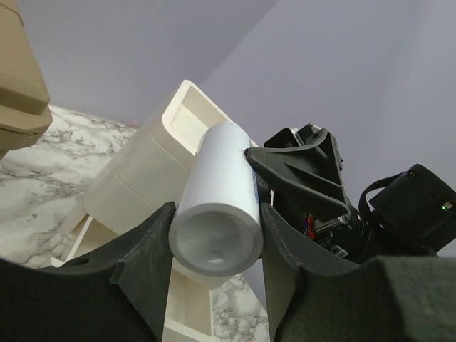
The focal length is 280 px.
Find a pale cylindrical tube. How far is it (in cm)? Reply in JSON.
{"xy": [216, 234], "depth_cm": 12.5}
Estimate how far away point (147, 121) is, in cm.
43.6
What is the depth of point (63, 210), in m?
0.461
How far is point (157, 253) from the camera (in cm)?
10.6
